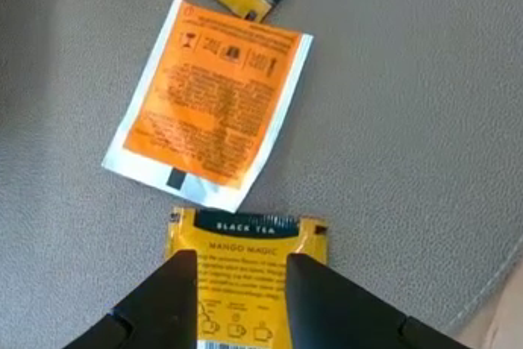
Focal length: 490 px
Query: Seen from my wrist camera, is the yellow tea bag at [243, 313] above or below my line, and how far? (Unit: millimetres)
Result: Just 60 millimeters down.
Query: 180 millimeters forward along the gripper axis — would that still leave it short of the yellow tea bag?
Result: no
